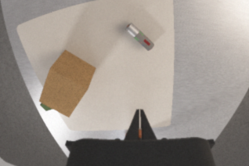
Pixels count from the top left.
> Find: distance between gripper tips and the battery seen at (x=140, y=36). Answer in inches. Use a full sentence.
From the fingertips, the distance to the battery seen at (x=140, y=36) comes to 8 in.
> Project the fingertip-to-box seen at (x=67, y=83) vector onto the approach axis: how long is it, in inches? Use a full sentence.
Along the tool axis, the box seen at (x=67, y=83) sits beyond the tool tip by 5 in.
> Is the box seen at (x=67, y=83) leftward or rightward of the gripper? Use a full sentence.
The side of the gripper that the box seen at (x=67, y=83) is on is the left.
